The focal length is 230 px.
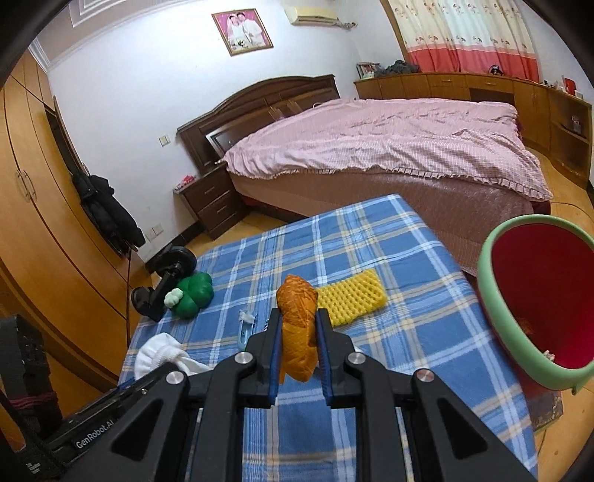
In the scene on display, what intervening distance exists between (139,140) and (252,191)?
1155mm

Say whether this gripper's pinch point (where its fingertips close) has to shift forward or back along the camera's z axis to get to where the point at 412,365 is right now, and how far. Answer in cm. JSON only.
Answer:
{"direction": "forward", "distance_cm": 4.7}

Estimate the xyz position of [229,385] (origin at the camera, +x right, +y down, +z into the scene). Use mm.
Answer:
(-21, 40, 61)

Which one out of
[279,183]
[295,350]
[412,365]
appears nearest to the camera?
[295,350]

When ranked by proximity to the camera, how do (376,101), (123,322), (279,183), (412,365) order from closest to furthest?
(412,365), (123,322), (279,183), (376,101)

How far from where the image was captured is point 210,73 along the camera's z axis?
4.983 ft

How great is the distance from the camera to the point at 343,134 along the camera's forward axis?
1.167 m

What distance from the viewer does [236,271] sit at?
39.0cm

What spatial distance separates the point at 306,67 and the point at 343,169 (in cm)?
234.7

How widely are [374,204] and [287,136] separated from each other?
1.424m

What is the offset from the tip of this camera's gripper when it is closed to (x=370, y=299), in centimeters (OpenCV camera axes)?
(7.8, 0.9, 10.8)

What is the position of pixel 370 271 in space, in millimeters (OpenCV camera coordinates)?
(85, 16, 259)

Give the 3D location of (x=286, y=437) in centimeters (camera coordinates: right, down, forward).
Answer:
(-1.1, 16.8, 16.4)

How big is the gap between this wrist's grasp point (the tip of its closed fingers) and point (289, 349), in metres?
0.027

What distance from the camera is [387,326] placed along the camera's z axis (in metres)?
0.218

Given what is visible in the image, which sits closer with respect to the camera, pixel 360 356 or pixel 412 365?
pixel 360 356

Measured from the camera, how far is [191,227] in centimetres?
196.3

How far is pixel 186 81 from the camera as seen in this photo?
142.7cm

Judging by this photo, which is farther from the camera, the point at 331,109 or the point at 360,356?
the point at 331,109

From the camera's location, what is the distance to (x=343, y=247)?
338 mm

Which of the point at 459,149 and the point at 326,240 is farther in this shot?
the point at 459,149

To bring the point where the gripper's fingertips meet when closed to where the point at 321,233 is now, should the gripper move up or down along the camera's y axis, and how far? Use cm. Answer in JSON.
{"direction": "up", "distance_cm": 7.8}

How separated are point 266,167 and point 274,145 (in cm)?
30.6

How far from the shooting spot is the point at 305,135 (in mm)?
1450

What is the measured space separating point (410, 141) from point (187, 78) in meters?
2.003

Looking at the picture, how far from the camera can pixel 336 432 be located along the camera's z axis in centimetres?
15.5

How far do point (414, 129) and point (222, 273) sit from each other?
42.03 inches
